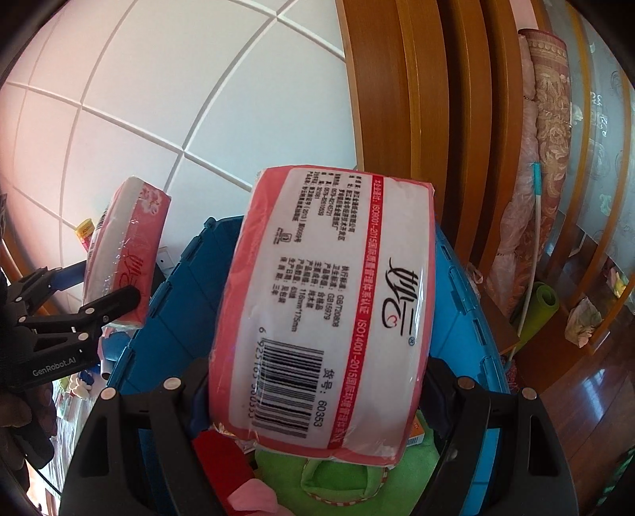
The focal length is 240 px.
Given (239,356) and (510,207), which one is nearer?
(239,356)

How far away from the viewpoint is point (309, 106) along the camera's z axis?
50.0 centimetres

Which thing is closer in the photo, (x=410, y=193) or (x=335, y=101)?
(x=410, y=193)

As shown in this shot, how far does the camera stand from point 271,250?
3.46 inches

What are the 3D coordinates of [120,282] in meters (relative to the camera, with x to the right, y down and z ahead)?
(-0.143, 0.010, 0.136)

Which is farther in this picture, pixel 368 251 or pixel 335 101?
pixel 335 101

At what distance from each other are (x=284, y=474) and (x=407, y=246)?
28.6 centimetres

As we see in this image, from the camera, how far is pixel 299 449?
0.067m

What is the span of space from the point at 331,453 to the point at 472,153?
645 millimetres

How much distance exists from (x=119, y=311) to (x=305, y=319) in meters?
0.140

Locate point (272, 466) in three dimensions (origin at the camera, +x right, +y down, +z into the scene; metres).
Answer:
(-0.053, 0.236, 0.218)

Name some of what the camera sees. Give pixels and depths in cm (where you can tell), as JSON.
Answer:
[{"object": "green mat roll", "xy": [535, 313]}, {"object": "rolled rug", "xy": [547, 158]}, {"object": "blue crate", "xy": [178, 293], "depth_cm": 32.5}]

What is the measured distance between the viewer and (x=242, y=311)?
8.1 centimetres

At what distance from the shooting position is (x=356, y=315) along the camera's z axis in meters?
0.079

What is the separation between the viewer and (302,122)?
524mm

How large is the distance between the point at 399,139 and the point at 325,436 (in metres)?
0.562

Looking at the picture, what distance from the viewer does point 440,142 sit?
440 mm

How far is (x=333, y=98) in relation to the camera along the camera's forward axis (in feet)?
1.614
